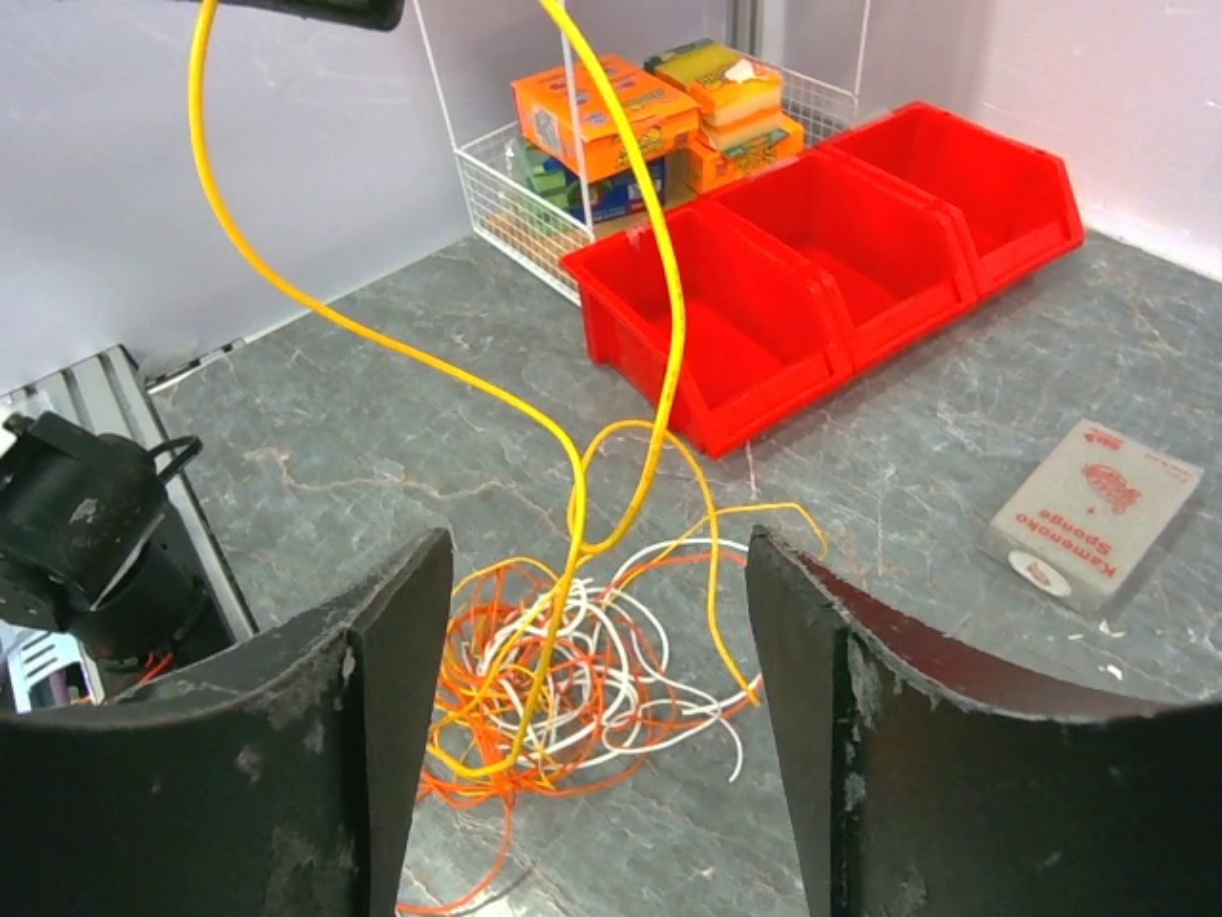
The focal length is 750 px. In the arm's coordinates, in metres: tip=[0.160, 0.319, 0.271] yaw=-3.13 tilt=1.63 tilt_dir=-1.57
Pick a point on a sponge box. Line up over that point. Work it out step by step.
Sponge box: pixel (1089, 514)
Where the gripper would land: (658, 881)
Error right in the picture ≈ 0.251 m
Error up in the picture ≈ 0.164 m
Picture right, in the arm's axes = (cos(yaw), sin(yaw)) = (cos(-3.13), sin(-3.13)) = (-1.000, -0.012)
Picture up, in the arm's axes = (-sin(yaw), cos(yaw)) = (0.012, -1.000)
Move = error right × picture right + error up × picture up = 0.251 × (-1.000, -0.012) + 0.164 × (0.012, -1.000) = (-0.249, -0.167) m
New position = tip + move = (0.160, 0.319) + (-0.249, -0.167) = (-0.089, 0.152) m
Length of the move = √((-0.249)² + (-0.167)²) = 0.300 m
Already lined up (within 0.02 m)? 0.300 ≥ 0.02, so no
